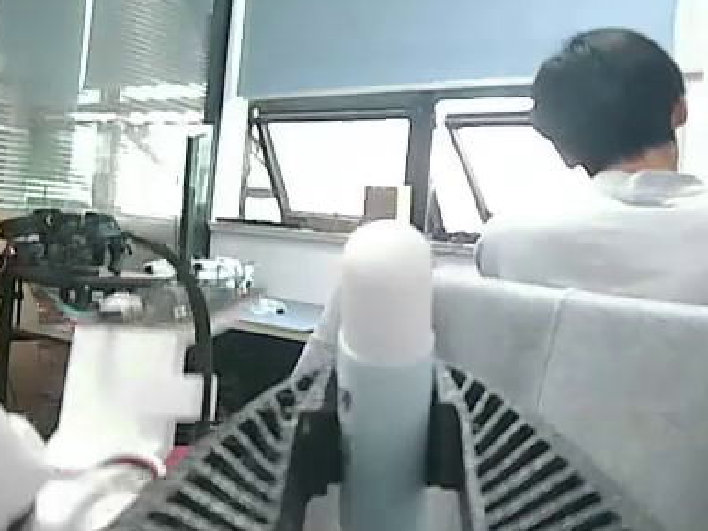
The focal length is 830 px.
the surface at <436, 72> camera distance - 269.5 centimetres
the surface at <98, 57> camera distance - 324.3 centimetres
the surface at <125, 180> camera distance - 330.4 centimetres
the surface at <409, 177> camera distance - 269.3 centimetres
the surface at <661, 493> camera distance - 64.2 centimetres
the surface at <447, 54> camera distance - 266.9 centimetres
